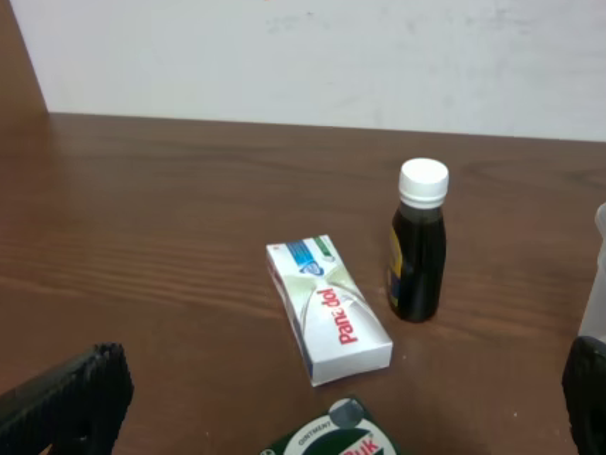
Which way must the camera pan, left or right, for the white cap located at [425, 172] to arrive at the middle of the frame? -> Right
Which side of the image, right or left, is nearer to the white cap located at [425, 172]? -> Right
